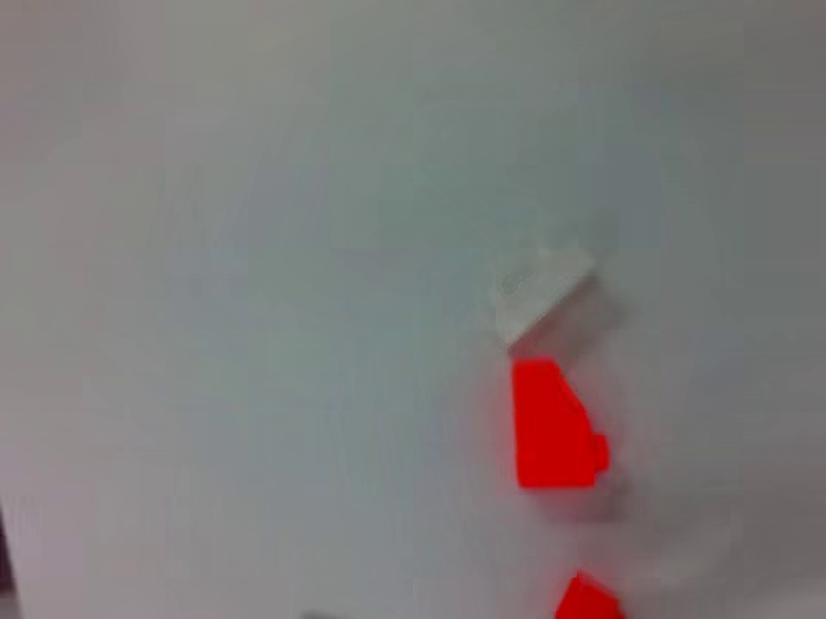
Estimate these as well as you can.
The camera sees the white block @ column 541, row 290 at a depth of 21.1cm.
A grasp on the larger red block @ column 554, row 427 requires a jaw opening of about 2.0cm.
End to end, the larger red block @ column 554, row 427 spans about 3.2cm.
